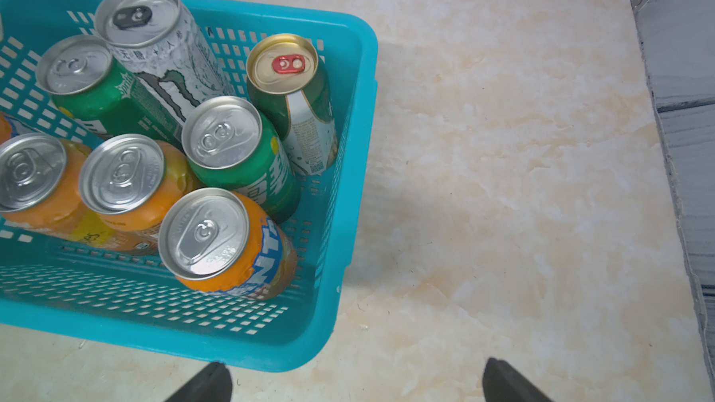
What planar move lines the claw up with the gold-topped can seen at (287, 84), no forward motion in mm? Digits only. Count right and down as positive. [-53, -78]
How far must the end effector move forward until its tips are level with the teal basket seen at (59, 286) in mm? Digits only. 96
Relative to the TCP, is the teal basket seen at (59, 286) off to the right? (yes/no) no
Quick check: fingertips to the gold-topped can seen at (287, 84), along the approach axis, how far in mm? Digits only. 147
